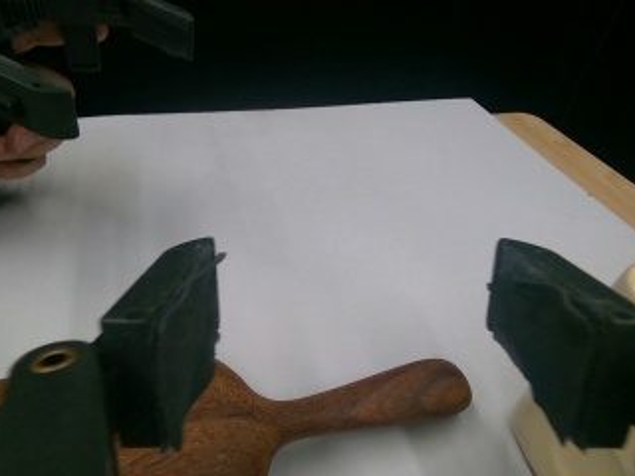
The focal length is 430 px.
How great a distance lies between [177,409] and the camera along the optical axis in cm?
7.2

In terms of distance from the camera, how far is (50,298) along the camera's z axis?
0.250 meters

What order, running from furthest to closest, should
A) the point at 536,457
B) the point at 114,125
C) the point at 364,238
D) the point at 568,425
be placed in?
the point at 114,125 > the point at 364,238 > the point at 536,457 > the point at 568,425

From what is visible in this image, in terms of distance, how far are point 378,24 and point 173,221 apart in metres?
0.612

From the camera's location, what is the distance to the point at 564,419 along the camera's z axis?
0.075m

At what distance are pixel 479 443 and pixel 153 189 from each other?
0.278m

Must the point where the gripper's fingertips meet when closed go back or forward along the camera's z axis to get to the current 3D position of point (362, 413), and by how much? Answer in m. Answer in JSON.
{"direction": "forward", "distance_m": 0.076}

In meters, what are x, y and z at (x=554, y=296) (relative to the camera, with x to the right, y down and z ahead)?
(0.043, 0.010, 0.077)

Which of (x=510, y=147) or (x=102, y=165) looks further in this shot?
(x=510, y=147)

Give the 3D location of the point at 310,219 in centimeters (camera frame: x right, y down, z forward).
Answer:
(-0.5, -1.4, 32.6)

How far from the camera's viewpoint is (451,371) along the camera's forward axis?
0.211m

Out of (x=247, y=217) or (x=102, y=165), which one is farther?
(x=102, y=165)

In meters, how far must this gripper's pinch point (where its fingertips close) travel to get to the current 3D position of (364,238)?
0.204

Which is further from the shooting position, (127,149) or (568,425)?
(127,149)

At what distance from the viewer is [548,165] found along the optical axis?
422mm

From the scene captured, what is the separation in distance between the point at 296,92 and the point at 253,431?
662 millimetres

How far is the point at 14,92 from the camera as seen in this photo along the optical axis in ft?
0.544

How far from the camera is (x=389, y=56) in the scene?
804 millimetres

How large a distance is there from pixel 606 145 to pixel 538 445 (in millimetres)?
1370

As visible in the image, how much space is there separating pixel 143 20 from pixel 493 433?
285mm

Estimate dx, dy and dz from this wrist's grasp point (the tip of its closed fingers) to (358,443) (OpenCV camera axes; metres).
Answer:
(0.011, 0.091, 0.092)

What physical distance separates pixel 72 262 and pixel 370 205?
215mm

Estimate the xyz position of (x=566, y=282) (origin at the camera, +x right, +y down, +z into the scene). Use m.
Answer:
(0.045, 0.008, 0.078)

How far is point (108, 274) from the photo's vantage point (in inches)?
10.52

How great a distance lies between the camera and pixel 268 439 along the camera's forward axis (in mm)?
169

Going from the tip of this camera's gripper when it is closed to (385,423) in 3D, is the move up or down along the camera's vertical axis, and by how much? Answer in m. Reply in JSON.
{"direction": "down", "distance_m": 0.076}

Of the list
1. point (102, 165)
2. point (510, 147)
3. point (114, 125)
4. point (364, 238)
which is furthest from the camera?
point (510, 147)
